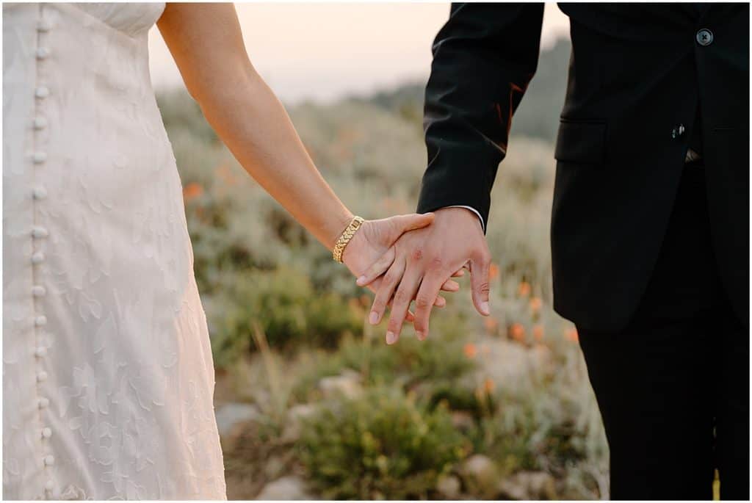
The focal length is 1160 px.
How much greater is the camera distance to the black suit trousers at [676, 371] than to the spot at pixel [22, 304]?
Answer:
0.26 metres
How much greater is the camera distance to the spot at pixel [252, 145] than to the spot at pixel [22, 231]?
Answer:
0.23 metres
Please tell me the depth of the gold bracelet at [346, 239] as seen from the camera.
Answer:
1.83 metres
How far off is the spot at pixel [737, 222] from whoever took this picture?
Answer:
1.64 metres
